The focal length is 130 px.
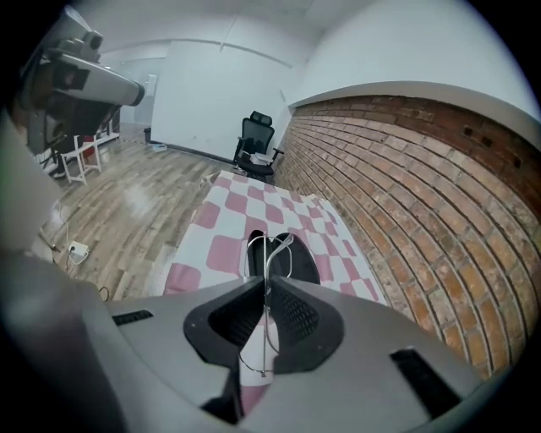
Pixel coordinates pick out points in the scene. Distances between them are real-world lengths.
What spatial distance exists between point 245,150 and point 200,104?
1303 mm

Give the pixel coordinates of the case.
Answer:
(303, 265)

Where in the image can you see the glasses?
[268, 252]

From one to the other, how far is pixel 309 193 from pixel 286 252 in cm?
75.7

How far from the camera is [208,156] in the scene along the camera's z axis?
2.300 m

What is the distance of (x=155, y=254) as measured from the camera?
2.480 feet

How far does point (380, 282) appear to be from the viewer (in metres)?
0.350

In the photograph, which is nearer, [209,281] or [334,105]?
[209,281]

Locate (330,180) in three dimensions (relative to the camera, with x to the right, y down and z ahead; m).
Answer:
(0.379, -0.220, 0.760)

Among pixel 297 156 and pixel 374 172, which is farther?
pixel 297 156

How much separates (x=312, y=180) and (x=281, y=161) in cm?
104.2

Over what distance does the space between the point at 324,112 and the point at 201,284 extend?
1468mm

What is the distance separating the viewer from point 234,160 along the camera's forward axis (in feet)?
5.440

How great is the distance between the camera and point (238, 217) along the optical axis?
0.344 metres

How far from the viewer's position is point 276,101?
179.6cm

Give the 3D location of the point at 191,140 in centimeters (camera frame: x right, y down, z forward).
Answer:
(-154.6, -144.4, 204.6)

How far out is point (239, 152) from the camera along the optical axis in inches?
64.96

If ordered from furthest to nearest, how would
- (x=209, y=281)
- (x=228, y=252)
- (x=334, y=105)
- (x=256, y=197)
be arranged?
(x=334, y=105) > (x=256, y=197) > (x=228, y=252) > (x=209, y=281)

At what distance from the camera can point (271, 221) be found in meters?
0.391
